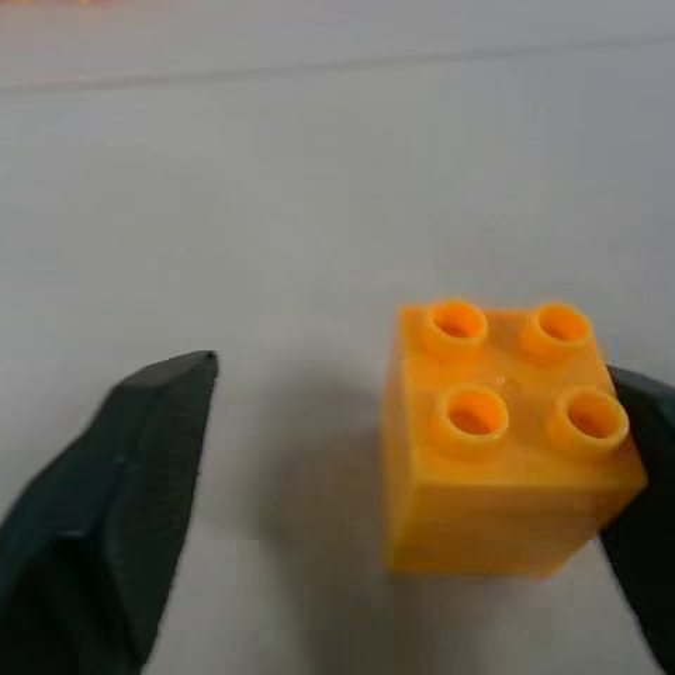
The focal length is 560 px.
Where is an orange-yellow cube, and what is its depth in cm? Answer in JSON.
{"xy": [506, 433], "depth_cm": 7.8}
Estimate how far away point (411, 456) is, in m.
0.08
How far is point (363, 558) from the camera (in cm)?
9.7
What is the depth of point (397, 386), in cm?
9.4
